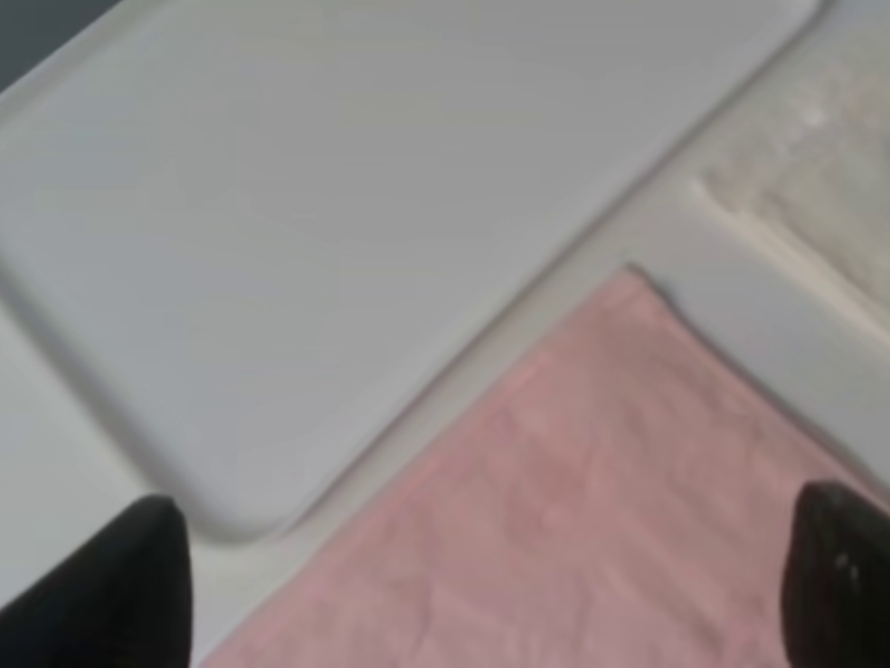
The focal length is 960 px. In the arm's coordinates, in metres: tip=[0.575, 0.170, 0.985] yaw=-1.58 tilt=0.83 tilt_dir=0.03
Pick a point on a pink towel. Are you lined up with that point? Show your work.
Pink towel: pixel (599, 496)
Spot straight below the gripper: (490, 657)
Gap right in the picture ≈ 0.042 m
Gap up in the picture ≈ 0.054 m
Picture right, in the arm's axes = (cos(yaw), sin(yaw)) = (cos(-1.58), sin(-1.58)) = (-0.009, -1.000)
Picture up, in the arm's axes = (-sin(yaw), cos(yaw)) = (1.000, -0.009)
Move = gap right · picture right + gap up · picture up = 0.042 · (-0.009, -1.000) + 0.054 · (1.000, -0.009) = (0.054, -0.042) m
Target = tip + move = (0.575, 0.170) + (0.054, -0.042) = (0.629, 0.128) m
Distance to move = √(0.054² + (-0.042)²) = 0.068 m
Lined up (within 0.02 m)? 0.068 ≥ 0.02, so no
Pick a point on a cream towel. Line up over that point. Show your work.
Cream towel: pixel (852, 211)
Spot straight below the gripper: (490, 657)
Gap right in the picture ≈ 0.153 m
Gap up in the picture ≈ 0.170 m
Picture right, in the arm's axes = (cos(yaw), sin(yaw)) = (cos(-1.58), sin(-1.58)) = (-0.009, -1.000)
Picture up, in the arm's axes = (-sin(yaw), cos(yaw)) = (1.000, -0.009)
Move = gap right · picture right + gap up · picture up = 0.153 · (-0.009, -1.000) + 0.170 · (1.000, -0.009) = (0.169, -0.155) m
Target = tip + move = (0.575, 0.170) + (0.169, -0.155) = (0.744, 0.015) m
Distance to move = √(0.169² + (-0.155)²) = 0.229 m
Lined up already (within 0.02 m)? 0.229 ≥ 0.02, so no
